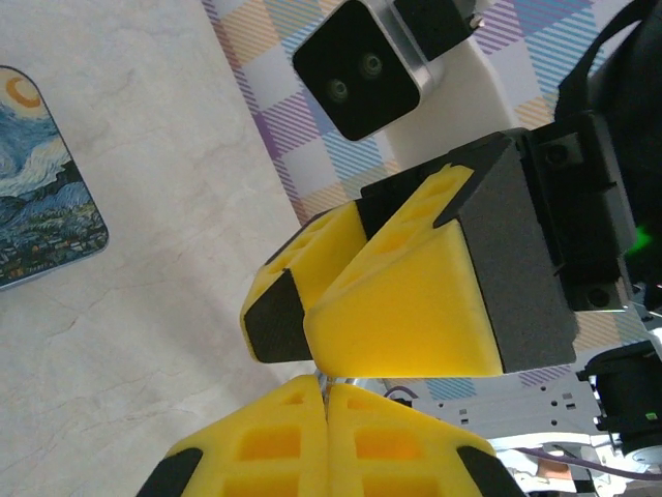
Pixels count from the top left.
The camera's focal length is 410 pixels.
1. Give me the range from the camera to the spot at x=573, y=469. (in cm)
70.2 centimeters
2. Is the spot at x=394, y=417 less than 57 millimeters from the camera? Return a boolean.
false
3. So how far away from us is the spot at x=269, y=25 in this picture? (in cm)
70.6 centimeters
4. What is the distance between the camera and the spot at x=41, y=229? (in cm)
24.2 centimeters
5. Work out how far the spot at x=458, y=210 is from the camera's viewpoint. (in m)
0.084 meters
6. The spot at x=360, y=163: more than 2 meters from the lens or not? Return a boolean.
false
